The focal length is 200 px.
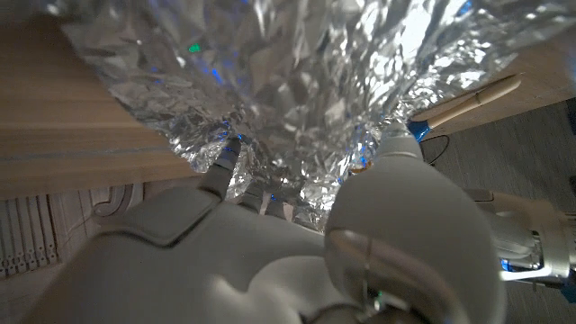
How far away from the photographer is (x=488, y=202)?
215 mm

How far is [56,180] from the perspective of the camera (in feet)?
0.699

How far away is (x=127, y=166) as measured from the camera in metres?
0.216

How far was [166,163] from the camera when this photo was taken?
0.237 metres

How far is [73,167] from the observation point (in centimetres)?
18.7

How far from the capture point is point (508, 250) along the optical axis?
17.5 centimetres

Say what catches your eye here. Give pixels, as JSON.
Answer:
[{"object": "pale wooden stick", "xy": [470, 104]}]
